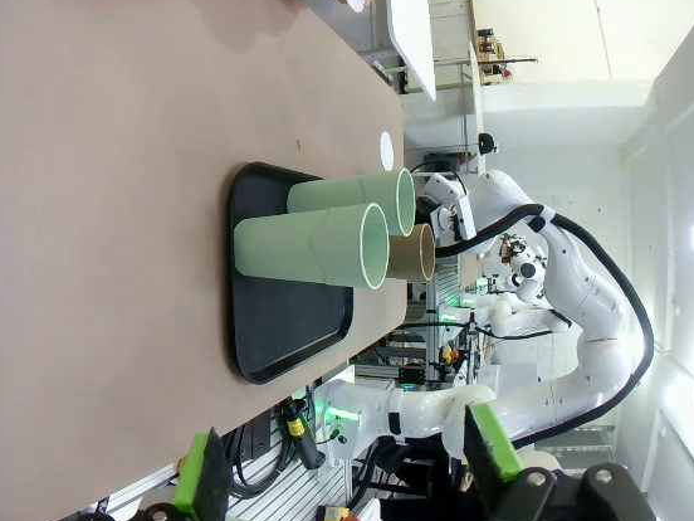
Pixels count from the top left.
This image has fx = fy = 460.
From the camera's viewpoint, is point (612,18) closer in than point (616,441)? True or false?
=> true
Estimate how far from the lens point (475,108) is.
=> That's 3.10 metres.
Estimate the camera's range to point (674,412).
=> It's about 2.57 metres away.
camera to point (233,359) distance pls
=> The depth is 0.51 metres.
